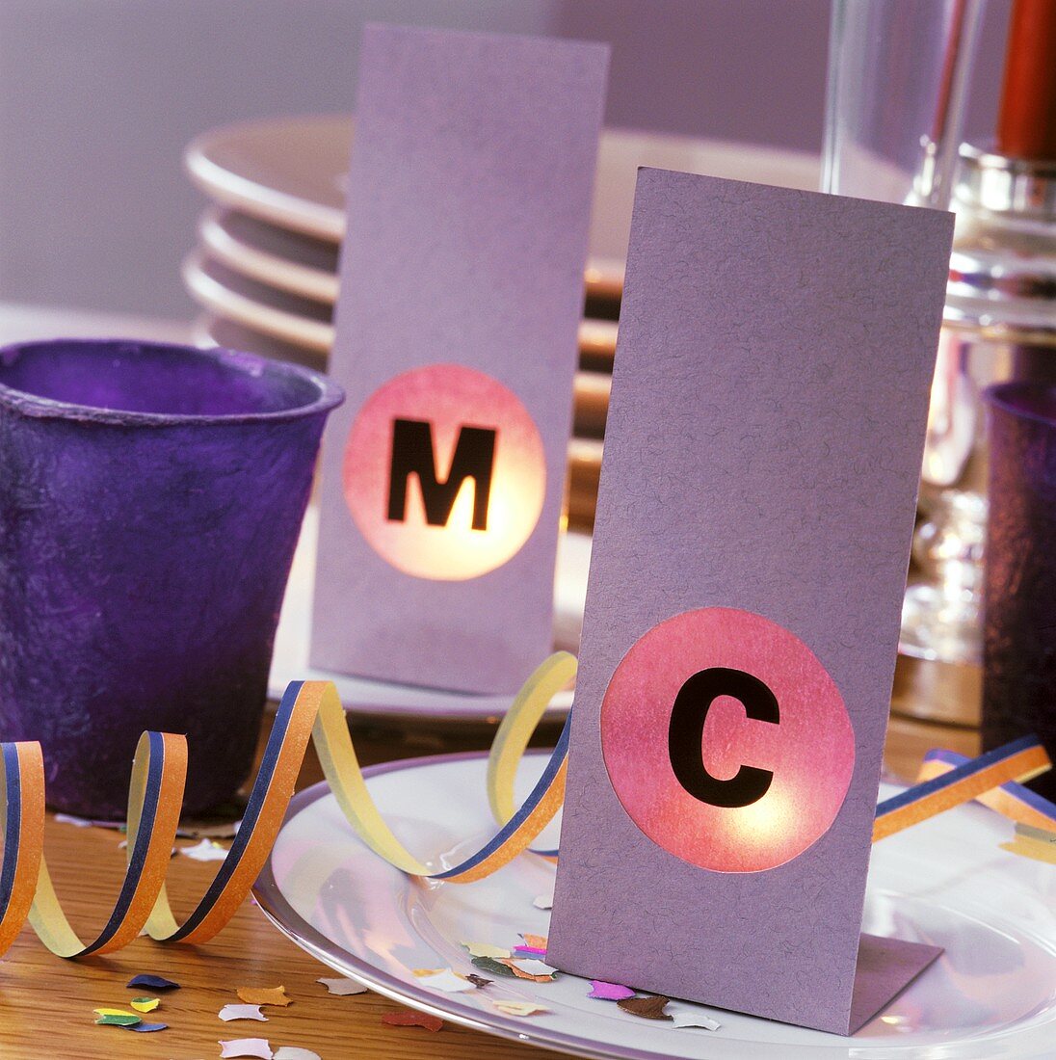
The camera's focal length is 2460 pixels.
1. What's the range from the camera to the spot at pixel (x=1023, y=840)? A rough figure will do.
Around 24 inches
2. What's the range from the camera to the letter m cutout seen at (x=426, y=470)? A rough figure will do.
Around 28 inches
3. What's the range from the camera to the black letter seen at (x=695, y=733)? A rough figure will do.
Around 21 inches
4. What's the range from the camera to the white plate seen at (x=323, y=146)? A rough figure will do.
Around 40 inches
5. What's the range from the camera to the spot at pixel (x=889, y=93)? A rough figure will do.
Around 28 inches
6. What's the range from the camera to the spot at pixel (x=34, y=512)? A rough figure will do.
Around 24 inches
